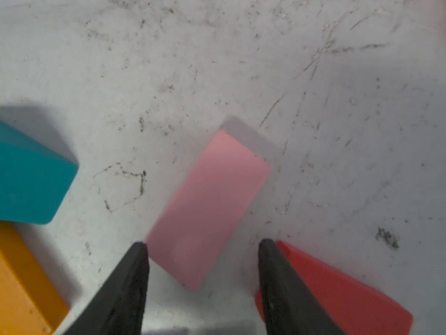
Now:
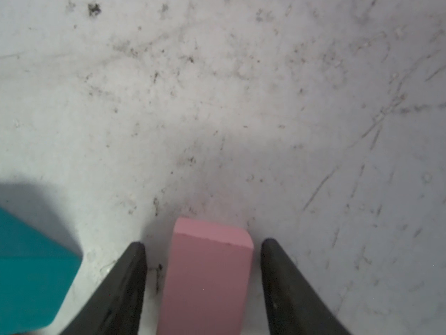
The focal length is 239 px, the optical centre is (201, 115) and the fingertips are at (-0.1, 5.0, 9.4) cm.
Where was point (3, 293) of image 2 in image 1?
[13, 180]
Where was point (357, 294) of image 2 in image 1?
[303, 192]
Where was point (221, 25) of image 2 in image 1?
out of view
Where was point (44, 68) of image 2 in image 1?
[51, 15]
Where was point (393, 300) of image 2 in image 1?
[331, 196]
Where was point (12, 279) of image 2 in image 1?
[21, 169]
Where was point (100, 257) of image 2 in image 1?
[94, 166]
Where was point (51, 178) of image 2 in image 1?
[54, 102]
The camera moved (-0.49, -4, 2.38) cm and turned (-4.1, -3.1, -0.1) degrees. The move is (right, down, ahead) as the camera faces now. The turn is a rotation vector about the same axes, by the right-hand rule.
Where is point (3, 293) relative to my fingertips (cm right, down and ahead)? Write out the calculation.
Match in image 1: (13, 180)
Lens distortion: small
Corrected for the turn = (13, 180) rotated by (4.1, 3.1, 0.1) degrees = (36, 159)
Parallax in y = 159 − 293 = -134 px
Pixels from centre = 159 − 115 = 44 px
Depth = (focal length × move down − pixels from centre × move ahead) ÷ parallax = (239 × (-4) − 44 × 2.38) ÷ (-134) = (-956 − 104.72) ÷ (-134) = -1060.72 ÷ (-134) = 7.9 cm
Right of the camera ≈ -6.5 cm
Down from the camera ≈ 5.5 cm
From the fingertips = (right, down, depth) − fingertips = (-6.5, 5.5, 7.9) − (-0.1, 5.0, 9.4) = (-6.4, 0.5, -1.5) cm
Is that point where the fingertips would close? no
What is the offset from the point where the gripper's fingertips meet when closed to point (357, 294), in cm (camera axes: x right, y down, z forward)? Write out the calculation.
Match in image 1: (303, 192)
Lens distortion: small
Corrected for the turn = (303, 192) rotated by (4.1, 3.1, 0.1) degrees = (316, 175)
Parallax in y = 175 − 294 = -119 px
Pixels from centre = 175 − 115 = 60 px
Depth = (focal length × move down − pixels from centre × move ahead) ÷ parallax = (239 × (-4) − 60 × 2.38) ÷ (-119) = (-956 − 142.8) ÷ (-119) = -1098.8 ÷ (-119) = 9.2 cm
Right of the camera ≈ 6.1 cm
Down from the camera ≈ 6.5 cm
From the fingertips = (right, down, depth) − fingertips = (6.1, 6.5, 9.2) − (-0.1, 5.0, 9.4) = (6.2, 1.5, -0.2) cm
Is that point where the fingertips would close? no
